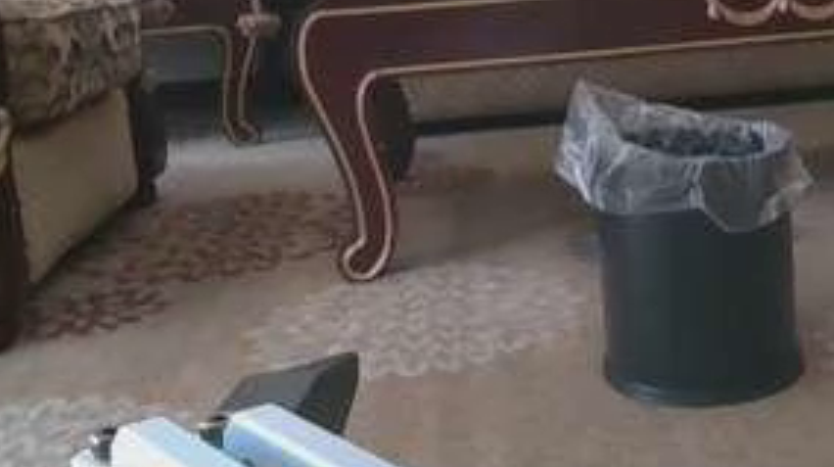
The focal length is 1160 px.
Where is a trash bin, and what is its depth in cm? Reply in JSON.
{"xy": [691, 195], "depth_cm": 118.0}
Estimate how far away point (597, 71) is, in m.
2.845
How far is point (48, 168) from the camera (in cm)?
179.0
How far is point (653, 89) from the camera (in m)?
2.876
